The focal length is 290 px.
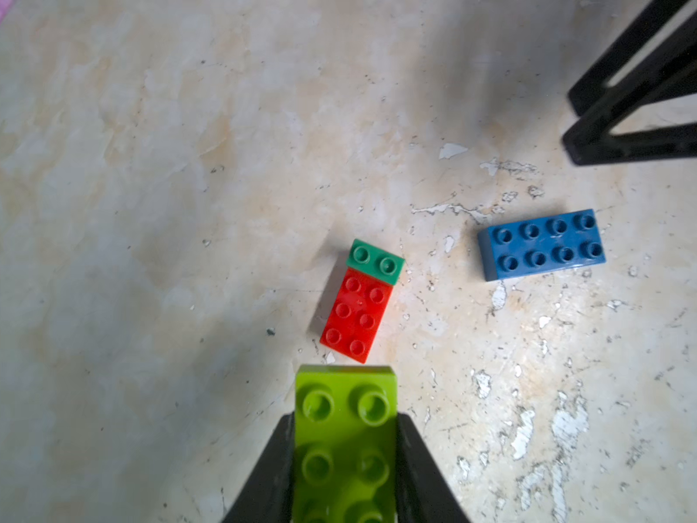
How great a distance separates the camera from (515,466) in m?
0.18

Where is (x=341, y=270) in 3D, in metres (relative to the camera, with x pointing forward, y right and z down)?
(0.210, -0.005, 0.006)

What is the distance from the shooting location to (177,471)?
0.20 m

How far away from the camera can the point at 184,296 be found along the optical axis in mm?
221

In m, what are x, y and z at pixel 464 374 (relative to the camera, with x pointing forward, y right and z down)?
(0.192, 0.076, 0.070)

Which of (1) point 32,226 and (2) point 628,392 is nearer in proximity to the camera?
(2) point 628,392

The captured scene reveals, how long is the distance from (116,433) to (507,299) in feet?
0.96

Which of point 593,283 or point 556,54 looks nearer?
point 593,283

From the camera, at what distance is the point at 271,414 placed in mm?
202

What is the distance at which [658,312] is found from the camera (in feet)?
0.61

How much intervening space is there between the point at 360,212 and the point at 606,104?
14.0 centimetres

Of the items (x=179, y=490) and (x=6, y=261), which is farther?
(x=6, y=261)

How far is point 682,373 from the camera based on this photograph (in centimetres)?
17.9

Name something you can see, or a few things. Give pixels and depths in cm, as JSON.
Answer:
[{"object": "lime-green lego brick", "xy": [345, 445], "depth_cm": 8.0}, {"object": "red brick", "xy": [355, 317], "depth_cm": 18.5}, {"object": "small dark green brick", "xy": [376, 263], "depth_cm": 18.4}]

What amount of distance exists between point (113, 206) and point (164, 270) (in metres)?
0.07

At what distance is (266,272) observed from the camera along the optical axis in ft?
0.71

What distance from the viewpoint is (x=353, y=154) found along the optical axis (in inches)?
8.72

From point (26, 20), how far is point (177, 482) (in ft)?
1.35
